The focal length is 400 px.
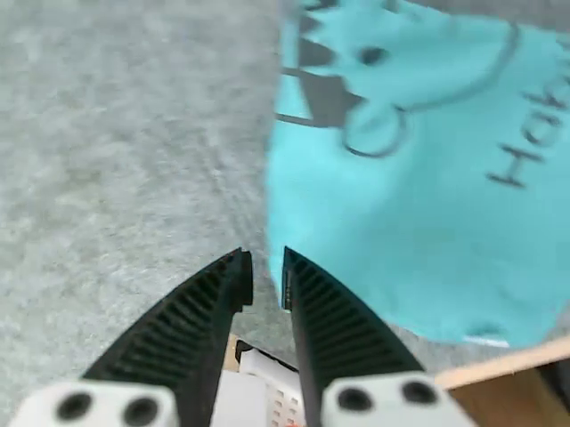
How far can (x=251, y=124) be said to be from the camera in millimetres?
191

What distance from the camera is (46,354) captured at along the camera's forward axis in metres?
0.258

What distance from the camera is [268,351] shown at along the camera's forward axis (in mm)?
244

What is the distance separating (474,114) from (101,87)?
0.167 metres

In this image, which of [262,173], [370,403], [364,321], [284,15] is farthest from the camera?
[262,173]

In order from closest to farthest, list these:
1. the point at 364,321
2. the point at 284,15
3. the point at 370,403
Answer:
the point at 370,403 < the point at 364,321 < the point at 284,15

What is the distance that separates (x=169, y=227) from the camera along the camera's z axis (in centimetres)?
21.6

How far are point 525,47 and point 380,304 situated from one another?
0.449 ft

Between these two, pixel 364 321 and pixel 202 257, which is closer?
pixel 364 321

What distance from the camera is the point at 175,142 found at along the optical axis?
0.197 m

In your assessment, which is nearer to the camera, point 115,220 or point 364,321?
point 364,321

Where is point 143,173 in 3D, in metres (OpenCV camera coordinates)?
(-0.068, -0.017, 0.204)

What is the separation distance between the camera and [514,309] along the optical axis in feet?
0.700

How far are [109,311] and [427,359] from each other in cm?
19.4

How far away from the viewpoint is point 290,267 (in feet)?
0.417

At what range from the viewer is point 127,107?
0.624 ft

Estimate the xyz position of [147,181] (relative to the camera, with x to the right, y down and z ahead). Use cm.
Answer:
(-6.7, -1.3, 20.6)

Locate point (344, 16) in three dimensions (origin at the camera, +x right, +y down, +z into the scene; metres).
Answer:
(0.026, -0.078, 0.166)

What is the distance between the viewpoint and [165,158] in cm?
20.0

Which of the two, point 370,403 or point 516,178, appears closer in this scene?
point 370,403

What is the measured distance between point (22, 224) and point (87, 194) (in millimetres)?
44

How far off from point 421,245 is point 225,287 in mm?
123

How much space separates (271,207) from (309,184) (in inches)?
0.94
